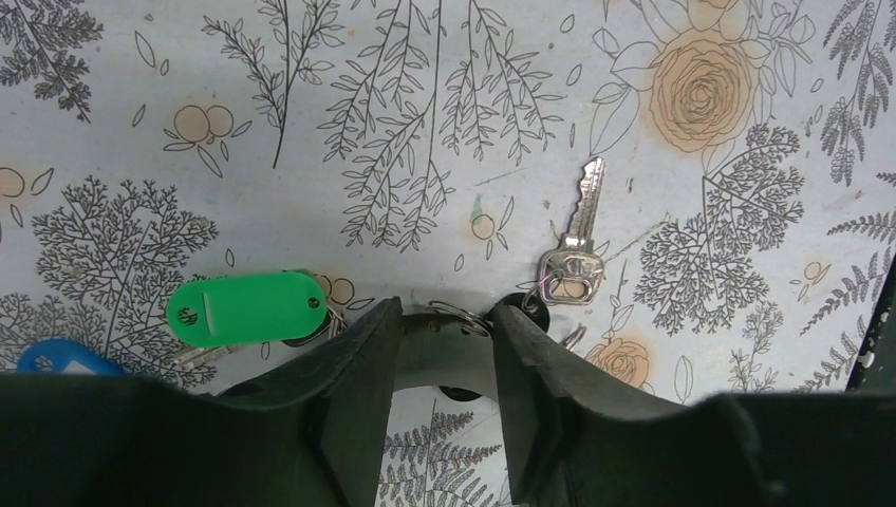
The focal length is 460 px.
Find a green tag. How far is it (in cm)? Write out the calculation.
Position in the image: (256, 308)
Edges: (167, 317), (324, 301)
Apparent size = √((324 - 167)² + (317 - 301)²) = 158 px
Physical size ≈ 4.8 cm
Depth = focal length × physical size / apparent size = 460 × 4.8 / 158 = 14.0 cm
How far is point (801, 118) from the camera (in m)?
0.165
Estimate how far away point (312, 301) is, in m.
0.148
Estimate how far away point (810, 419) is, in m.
0.032
